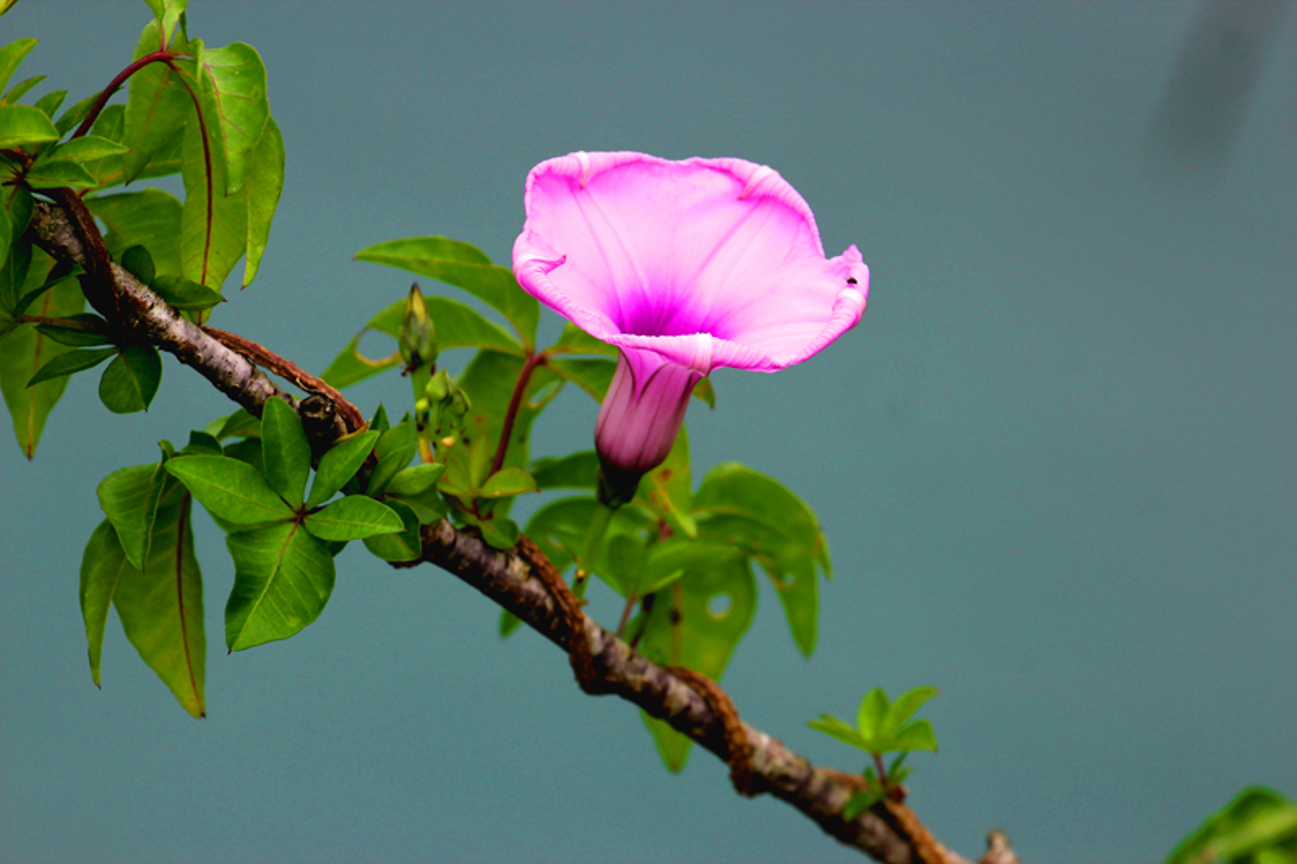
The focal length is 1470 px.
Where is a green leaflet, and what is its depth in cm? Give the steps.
Pixel: (169, 608)
Opposite edges: (161, 508), (187, 710)
Apparent size = sqrt((187 - 161)**2 + (710 - 508)**2) = 204 px
True size ~ 4.2 cm
Distance from the camera = focal length * true size / apparent size = 1470 * 4.2 / 204 = 30.3 cm
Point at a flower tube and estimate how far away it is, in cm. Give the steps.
Pixel: (680, 282)
Opposite edges: (514, 256), (861, 312)
Apparent size = sqrt((861 - 514)**2 + (312 - 256)**2) = 351 px
True size ~ 7.0 cm
Distance from the camera = focal length * true size / apparent size = 1470 * 7.0 / 351 = 29.3 cm
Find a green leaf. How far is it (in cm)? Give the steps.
Pixel: (209, 201)
Opposite edges: (196, 42), (216, 289)
Apparent size = sqrt((216 - 196)**2 + (289 - 42)**2) = 248 px
True size ~ 4.7 cm
Distance from the camera = focal length * true size / apparent size = 1470 * 4.7 / 248 = 27.9 cm
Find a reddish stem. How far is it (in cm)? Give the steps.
Pixel: (516, 407)
Opposite edges: (492, 472), (535, 354)
Apparent size = sqrt((535 - 492)**2 + (472 - 354)**2) = 126 px
True size ~ 2.9 cm
Distance from the camera = focal length * true size / apparent size = 1470 * 2.9 / 126 = 33.8 cm
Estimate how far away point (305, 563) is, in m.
0.270
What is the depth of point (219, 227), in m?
0.279
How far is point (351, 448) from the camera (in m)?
0.275
